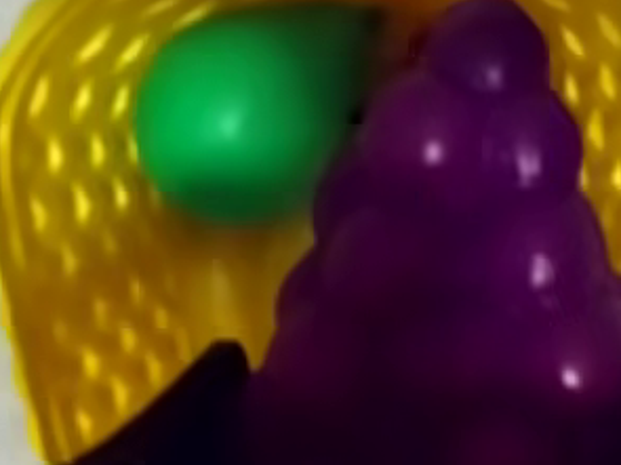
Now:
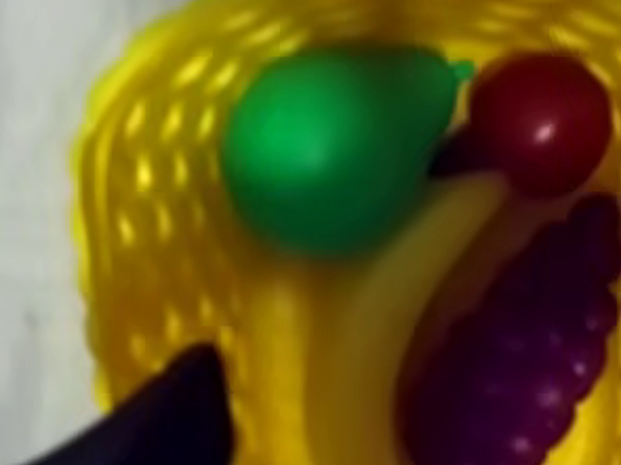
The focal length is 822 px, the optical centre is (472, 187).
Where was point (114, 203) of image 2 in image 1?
[23, 183]
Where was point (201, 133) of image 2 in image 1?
[115, 112]
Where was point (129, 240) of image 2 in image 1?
[42, 221]
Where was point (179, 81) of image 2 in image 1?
[80, 56]
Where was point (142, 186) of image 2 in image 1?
[53, 166]
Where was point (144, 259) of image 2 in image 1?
[61, 240]
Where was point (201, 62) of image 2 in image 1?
[101, 36]
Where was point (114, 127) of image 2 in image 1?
[15, 107]
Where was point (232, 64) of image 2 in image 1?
[139, 37]
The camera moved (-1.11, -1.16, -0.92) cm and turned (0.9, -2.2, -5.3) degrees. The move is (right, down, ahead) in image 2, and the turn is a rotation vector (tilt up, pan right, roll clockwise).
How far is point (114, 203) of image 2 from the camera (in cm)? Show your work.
Match in image 1: (23, 183)
Lens distortion: too large to triangulate
Depth ≈ 18.9 cm
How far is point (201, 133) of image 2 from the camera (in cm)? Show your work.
Match in image 1: (115, 112)
Lens distortion: too large to triangulate
Depth ≈ 22.3 cm
